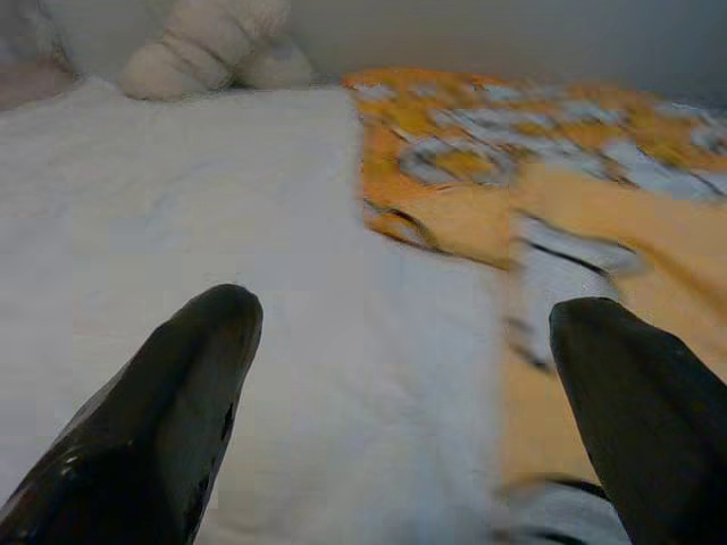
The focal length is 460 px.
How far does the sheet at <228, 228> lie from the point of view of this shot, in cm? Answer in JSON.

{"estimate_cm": 48.9}

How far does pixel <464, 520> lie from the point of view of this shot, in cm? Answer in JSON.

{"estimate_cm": 26.4}

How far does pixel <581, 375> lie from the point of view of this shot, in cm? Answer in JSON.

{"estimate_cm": 9.1}

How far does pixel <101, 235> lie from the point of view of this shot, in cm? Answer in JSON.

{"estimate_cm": 47.5}

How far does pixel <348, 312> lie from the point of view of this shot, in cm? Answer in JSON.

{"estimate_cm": 36.4}

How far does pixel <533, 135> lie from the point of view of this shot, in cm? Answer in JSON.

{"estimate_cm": 79.8}

